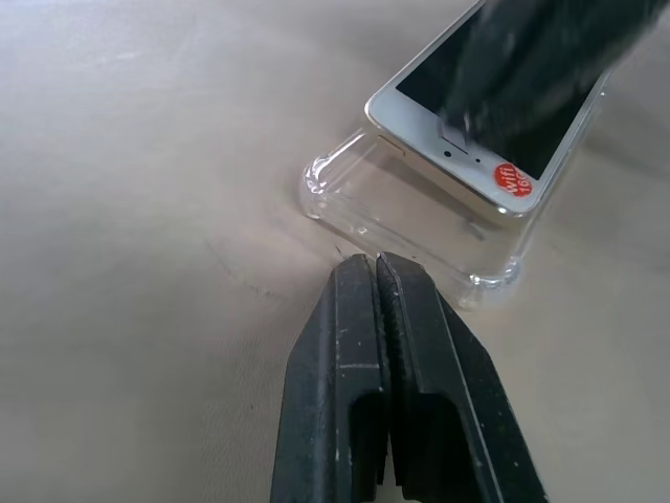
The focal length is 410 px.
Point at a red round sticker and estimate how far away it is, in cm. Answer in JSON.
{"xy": [510, 178], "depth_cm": 10.8}
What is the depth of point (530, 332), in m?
0.101
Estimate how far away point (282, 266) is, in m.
0.102
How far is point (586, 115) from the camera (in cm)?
13.6
